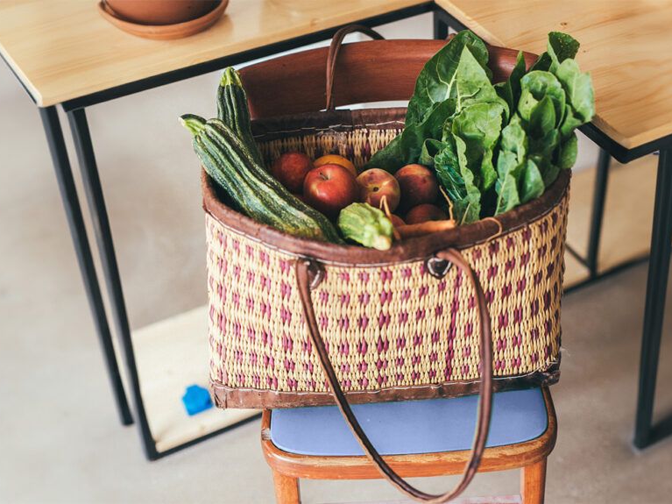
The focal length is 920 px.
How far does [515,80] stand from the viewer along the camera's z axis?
1.23 m

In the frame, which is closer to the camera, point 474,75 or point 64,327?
point 474,75

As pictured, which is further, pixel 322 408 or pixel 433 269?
pixel 322 408

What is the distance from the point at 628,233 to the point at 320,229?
1.41 m

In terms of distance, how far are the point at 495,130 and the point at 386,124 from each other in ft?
0.74

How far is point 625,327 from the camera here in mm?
2074

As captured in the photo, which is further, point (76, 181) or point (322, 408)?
point (76, 181)

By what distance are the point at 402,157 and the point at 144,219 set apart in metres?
1.35

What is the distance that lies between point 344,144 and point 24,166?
1679mm

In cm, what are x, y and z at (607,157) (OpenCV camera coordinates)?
(60, -21, 199)

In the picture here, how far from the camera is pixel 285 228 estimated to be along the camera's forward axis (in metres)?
1.12

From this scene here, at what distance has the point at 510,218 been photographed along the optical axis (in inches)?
42.4

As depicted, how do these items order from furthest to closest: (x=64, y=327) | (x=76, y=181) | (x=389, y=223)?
1. (x=76, y=181)
2. (x=64, y=327)
3. (x=389, y=223)

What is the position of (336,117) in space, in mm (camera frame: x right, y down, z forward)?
(1, -198, 1351)

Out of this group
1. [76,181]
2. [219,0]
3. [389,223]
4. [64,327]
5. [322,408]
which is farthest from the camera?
[76,181]

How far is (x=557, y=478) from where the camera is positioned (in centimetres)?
177

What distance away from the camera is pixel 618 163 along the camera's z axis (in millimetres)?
2489

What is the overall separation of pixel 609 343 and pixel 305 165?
3.46 ft

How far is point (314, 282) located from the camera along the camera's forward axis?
1.08 meters

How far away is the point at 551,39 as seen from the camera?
3.95ft

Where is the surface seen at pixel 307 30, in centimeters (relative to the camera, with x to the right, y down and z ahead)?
(-5, -36, 149)

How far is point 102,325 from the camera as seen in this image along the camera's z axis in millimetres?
1729

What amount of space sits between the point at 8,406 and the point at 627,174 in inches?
65.5
